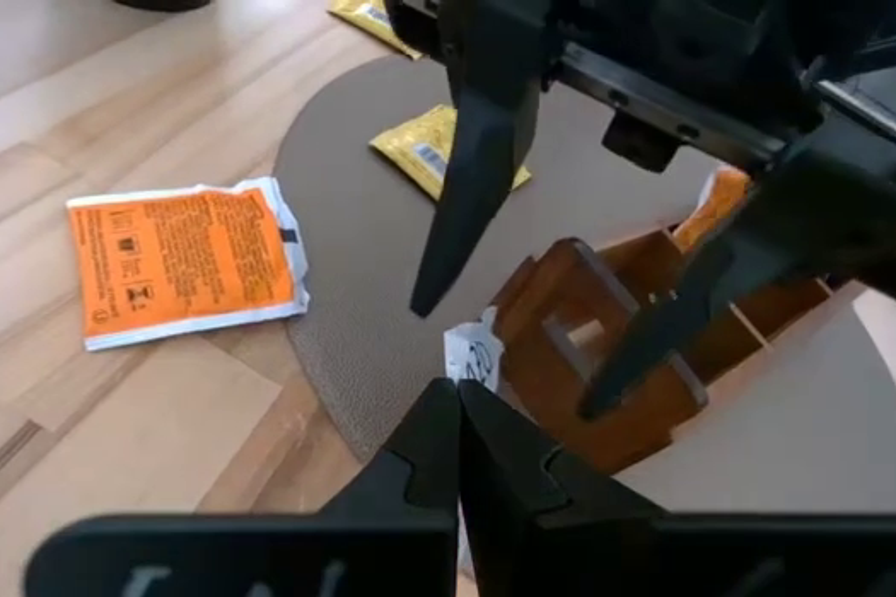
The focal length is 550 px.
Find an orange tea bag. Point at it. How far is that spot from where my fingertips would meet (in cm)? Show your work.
Where the fingertips would meet: pixel (458, 408), depth ≈ 11.0 cm
Orange tea bag: pixel (192, 263), depth ≈ 19.6 cm
Forward = object depth - fingertip depth = 19.6 - 11.0 = 8.6 cm
Right of the fingertips ≈ -8.7 cm
Down from the fingertips ≈ -3.6 cm
Distance = √(forward² + right² + down²) = √(8.6² + (-8.7)² + (-3.6)²) = 12.8 cm
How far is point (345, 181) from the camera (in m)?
0.260
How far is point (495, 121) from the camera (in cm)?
13.9
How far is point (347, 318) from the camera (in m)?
0.217
